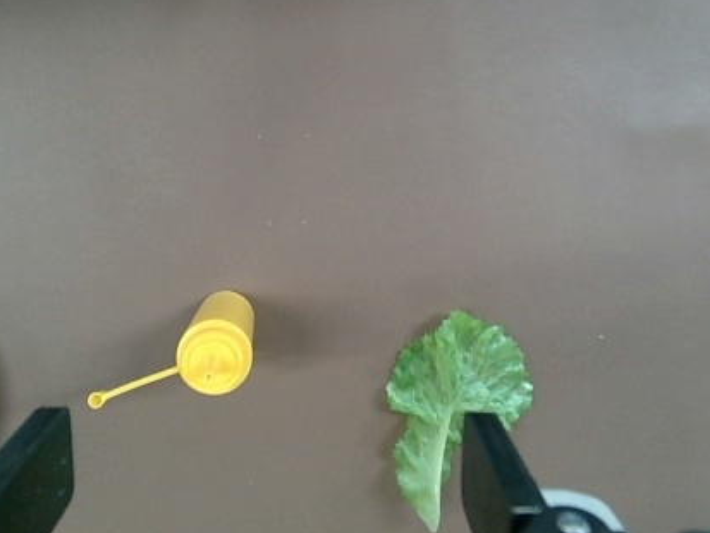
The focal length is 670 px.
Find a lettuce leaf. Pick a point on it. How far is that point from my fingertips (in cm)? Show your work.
Where the fingertips would meet: at (273, 427), depth ≈ 16.4 cm
Lettuce leaf: at (463, 367), depth ≈ 55.7 cm
Ahead = object depth - fingertip depth = 55.7 - 16.4 = 39.3 cm
Right of the fingertips ≈ 13.3 cm
Down from the fingertips ≈ 9.3 cm
Distance = sqrt(ahead^2 + right^2 + down^2) = sqrt(39.3^2 + 13.3^2 + 9.3^2) = 42.5 cm
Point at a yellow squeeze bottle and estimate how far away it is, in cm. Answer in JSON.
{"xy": [215, 344], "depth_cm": 41.2}
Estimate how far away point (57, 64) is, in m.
0.556
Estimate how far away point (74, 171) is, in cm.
55.5
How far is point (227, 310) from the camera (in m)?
0.489
